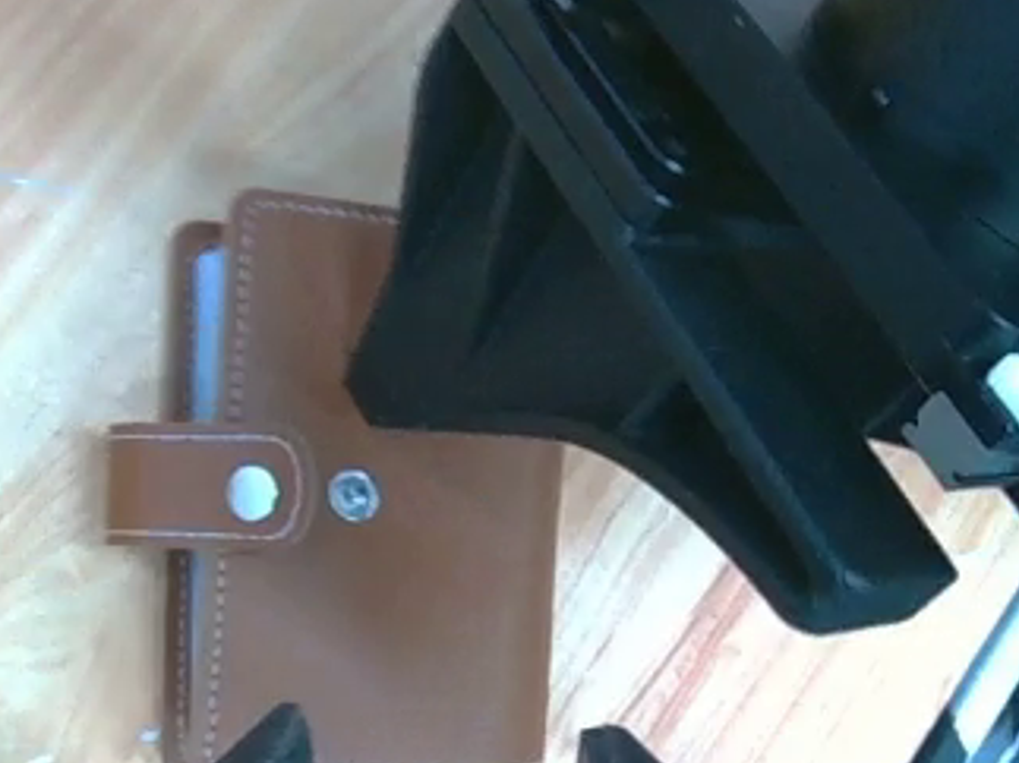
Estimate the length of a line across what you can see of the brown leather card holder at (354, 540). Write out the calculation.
True size ~ 8.1 cm
Edges: (112, 478), (556, 503)
Size in the image = sqrt((556 - 112)**2 + (503 - 478)**2) = 445 px
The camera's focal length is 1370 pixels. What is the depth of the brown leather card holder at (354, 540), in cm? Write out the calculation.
Depth = focal length * true size / size in the image = 1370 * 8.1 / 445 = 24.9 cm
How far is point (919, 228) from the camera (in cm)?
14.5
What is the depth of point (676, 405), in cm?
16.9
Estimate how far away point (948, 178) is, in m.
0.153
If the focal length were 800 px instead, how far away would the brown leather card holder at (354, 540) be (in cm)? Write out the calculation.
Depth = focal length * true size / size in the image = 800 * 8.1 / 445 = 14.6 cm
